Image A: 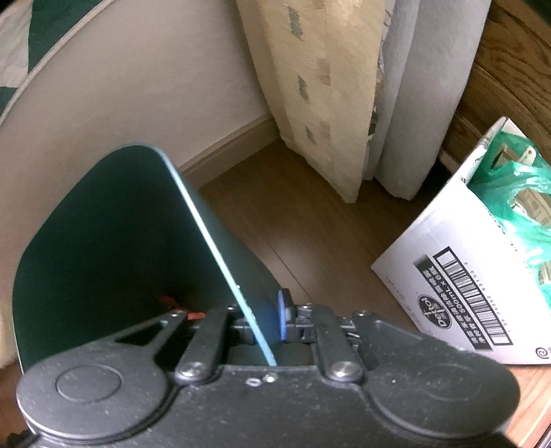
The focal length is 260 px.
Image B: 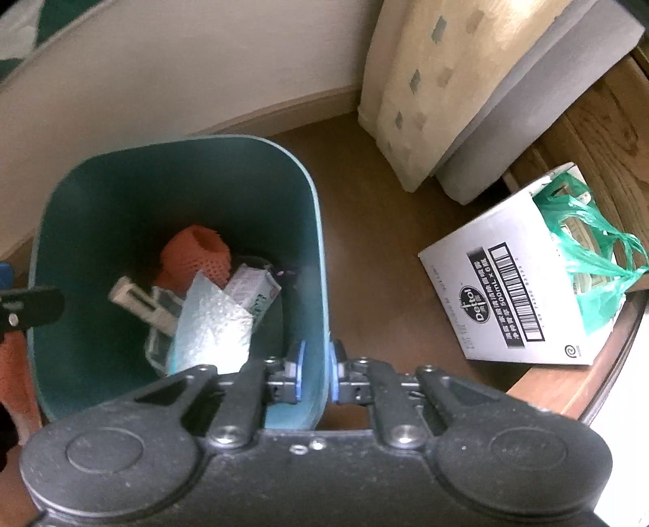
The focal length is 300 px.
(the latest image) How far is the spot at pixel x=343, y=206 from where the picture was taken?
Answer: roughly 41.1cm
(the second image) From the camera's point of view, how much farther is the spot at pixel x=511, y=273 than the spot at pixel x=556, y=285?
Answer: roughly 4.9cm
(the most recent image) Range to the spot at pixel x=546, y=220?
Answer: roughly 21.6cm
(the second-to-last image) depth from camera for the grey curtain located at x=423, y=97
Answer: roughly 19.2cm
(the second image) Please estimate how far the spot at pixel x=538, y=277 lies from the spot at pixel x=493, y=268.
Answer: roughly 5.9cm
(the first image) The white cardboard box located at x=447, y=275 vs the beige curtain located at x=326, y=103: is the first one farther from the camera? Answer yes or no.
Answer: no
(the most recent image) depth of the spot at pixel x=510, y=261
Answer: roughly 25.3cm
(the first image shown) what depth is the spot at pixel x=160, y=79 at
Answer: roughly 22.0cm
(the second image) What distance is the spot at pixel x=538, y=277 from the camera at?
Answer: roughly 22.5cm
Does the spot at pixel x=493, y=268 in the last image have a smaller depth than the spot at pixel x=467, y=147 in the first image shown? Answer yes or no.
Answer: no
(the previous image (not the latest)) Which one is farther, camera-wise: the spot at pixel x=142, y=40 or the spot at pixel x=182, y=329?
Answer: the spot at pixel x=142, y=40
